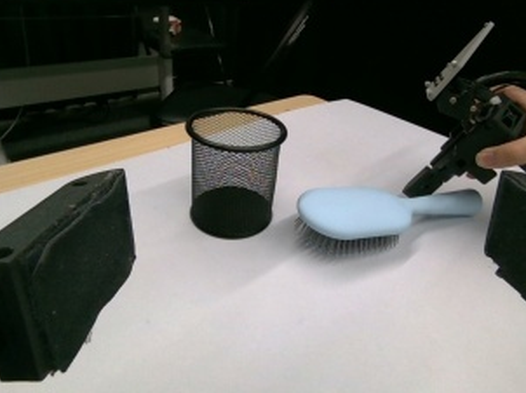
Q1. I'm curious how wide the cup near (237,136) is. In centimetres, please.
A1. My estimate is 7.4 centimetres.

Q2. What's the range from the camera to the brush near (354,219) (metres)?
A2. I'd say 0.336 metres.

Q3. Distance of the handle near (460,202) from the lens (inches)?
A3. 16.4 inches or so.

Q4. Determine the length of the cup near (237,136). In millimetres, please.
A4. About 127 millimetres, I think.

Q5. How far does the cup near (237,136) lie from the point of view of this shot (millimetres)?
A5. Roughly 382 millimetres from the viewpoint.

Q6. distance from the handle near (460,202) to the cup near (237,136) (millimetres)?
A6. Looks like 254 millimetres.

